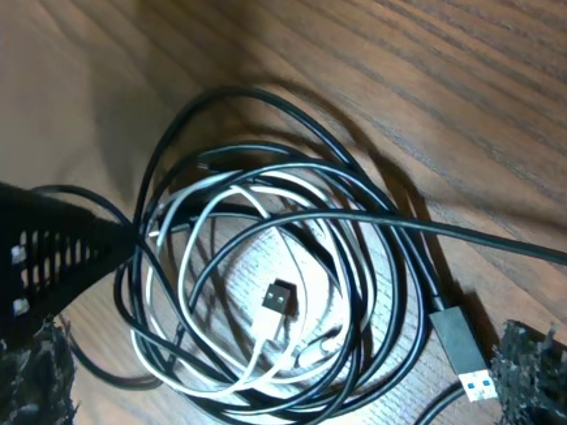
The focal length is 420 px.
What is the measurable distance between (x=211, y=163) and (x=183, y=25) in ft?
0.240

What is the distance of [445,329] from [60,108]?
0.260m

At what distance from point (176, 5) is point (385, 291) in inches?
6.99

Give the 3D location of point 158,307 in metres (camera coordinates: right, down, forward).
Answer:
(-0.077, 0.058, 0.258)

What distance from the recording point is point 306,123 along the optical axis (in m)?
0.191

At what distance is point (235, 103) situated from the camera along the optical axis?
0.693 ft

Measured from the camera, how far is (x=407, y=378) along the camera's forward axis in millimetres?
193

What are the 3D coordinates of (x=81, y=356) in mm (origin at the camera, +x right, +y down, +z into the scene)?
(-146, 104, 302)

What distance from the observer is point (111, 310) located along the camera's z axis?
280mm

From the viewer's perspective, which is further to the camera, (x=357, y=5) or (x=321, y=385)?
(x=321, y=385)

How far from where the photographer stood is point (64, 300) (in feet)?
0.600

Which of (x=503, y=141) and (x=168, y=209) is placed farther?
(x=168, y=209)

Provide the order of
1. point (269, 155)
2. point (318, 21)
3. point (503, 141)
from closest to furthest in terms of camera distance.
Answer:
point (503, 141) → point (318, 21) → point (269, 155)

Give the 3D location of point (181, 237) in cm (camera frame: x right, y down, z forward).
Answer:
(-5.8, 1.4, 24.0)

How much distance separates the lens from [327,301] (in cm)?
20.5

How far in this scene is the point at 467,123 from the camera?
16.5 cm

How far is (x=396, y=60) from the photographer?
174 mm

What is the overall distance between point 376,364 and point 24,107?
0.281m

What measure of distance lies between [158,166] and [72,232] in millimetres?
71

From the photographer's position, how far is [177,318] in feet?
0.825

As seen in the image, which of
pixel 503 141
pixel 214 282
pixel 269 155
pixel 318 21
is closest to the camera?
pixel 503 141

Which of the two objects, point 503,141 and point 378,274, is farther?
point 378,274
